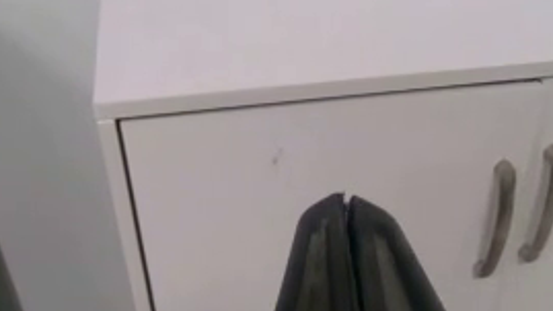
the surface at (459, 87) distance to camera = 37.6 centimetres
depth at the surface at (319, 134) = 37.2 centimetres
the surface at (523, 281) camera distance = 47.2 centimetres
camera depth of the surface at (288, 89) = 35.6 centimetres
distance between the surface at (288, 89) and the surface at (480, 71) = 10.6 centimetres
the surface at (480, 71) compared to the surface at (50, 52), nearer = The surface at (480, 71)
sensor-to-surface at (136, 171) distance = 35.9 centimetres
